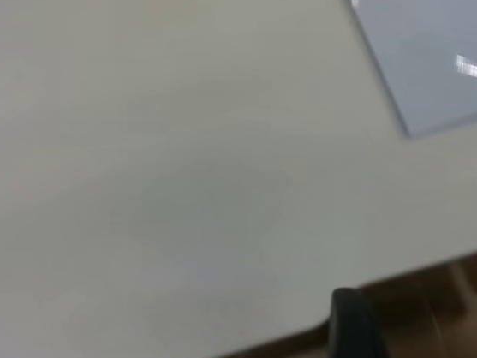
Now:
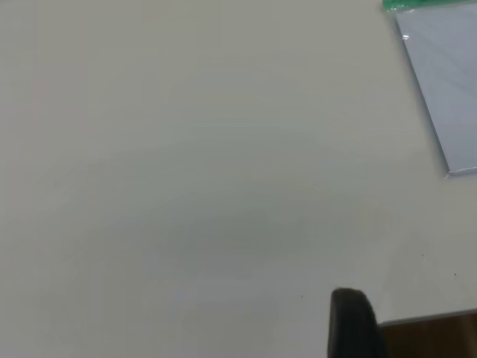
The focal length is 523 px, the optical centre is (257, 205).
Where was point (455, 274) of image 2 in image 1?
[422, 231]
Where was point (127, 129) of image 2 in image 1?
[90, 134]
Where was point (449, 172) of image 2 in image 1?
[407, 133]
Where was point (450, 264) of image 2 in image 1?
[417, 222]
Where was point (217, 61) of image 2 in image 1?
[168, 49]
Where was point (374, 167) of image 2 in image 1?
[336, 138]
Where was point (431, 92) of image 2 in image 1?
[382, 53]
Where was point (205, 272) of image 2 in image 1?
[190, 265]
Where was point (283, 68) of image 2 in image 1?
[234, 47]
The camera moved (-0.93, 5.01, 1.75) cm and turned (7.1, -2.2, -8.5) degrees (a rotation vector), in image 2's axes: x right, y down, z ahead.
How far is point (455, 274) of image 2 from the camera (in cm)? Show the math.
Same point in image 1: (422, 231)
Lens distortion: small
With the camera's turn undone = (422, 231) rotated by (-7.1, 2.2, 8.5) degrees = (437, 324)
Disparity in y = 324 - 274 = 50 px
Pixels from centre = 324 - 205 = 119 px
Depth = (focal length * move down - pixels from centre * move ahead) / disparity = (523 * 5.01 - 119 * 1.75) / 50 = (2620.23 - 208.25) / 50 = 2411.98 / 50 = 48.2 cm
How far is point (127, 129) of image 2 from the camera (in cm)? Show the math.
Same point in image 1: (90, 134)
Lens distortion: small
With the camera's turn undone = (90, 134) rotated by (-7.1, 2.2, 8.5) degrees = (121, 178)
Disparity in y = 178 - 129 = 49 px
Pixels from centre = 178 - 205 = -27 px
Depth = (focal length * move down - pixels from centre * move ahead) / disparity = (523 * 5.01 - (-27) * 1.75) / 49 = (2620.23 - (-47.25)) / 49 = 2667.48 / 49 = 54.4 cm
